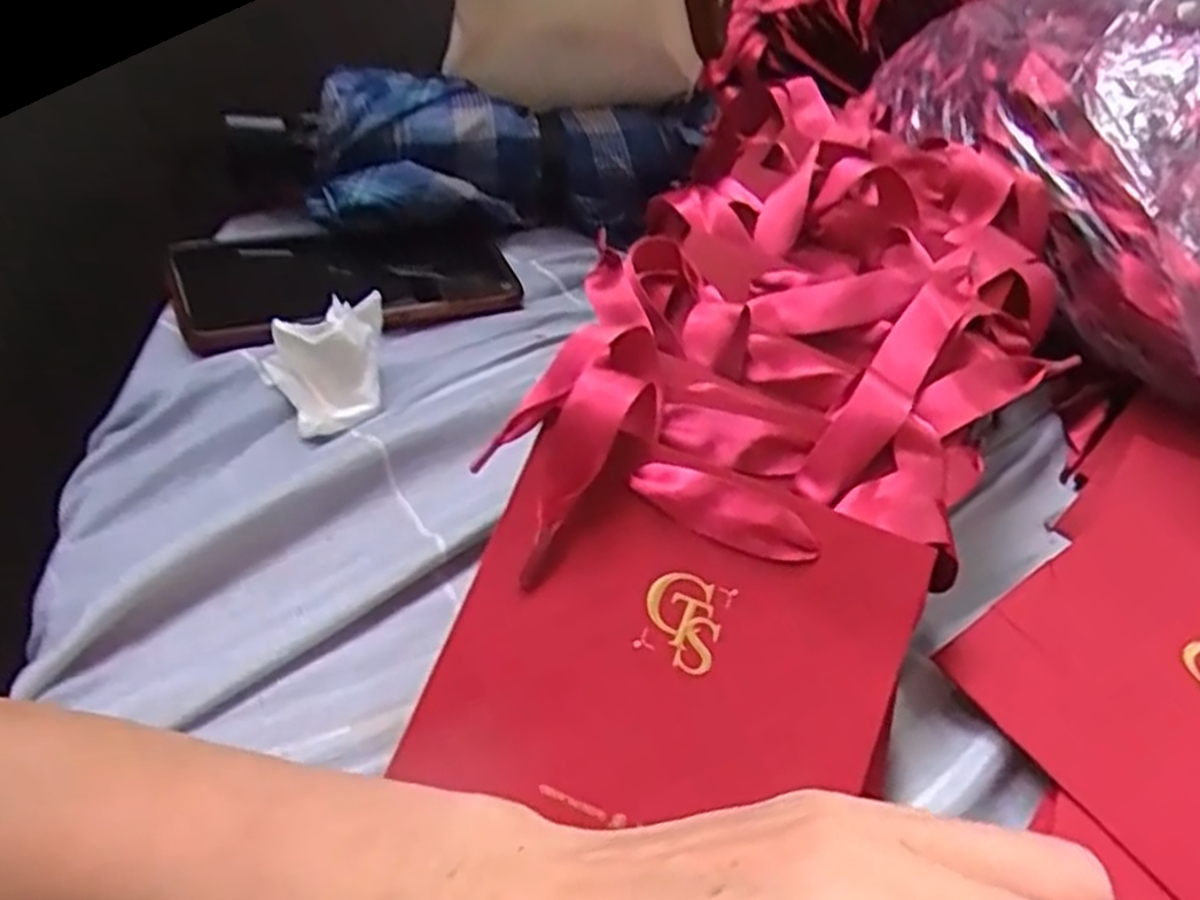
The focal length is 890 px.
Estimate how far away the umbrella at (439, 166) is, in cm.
50.9
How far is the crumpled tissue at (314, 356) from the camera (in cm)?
38.0
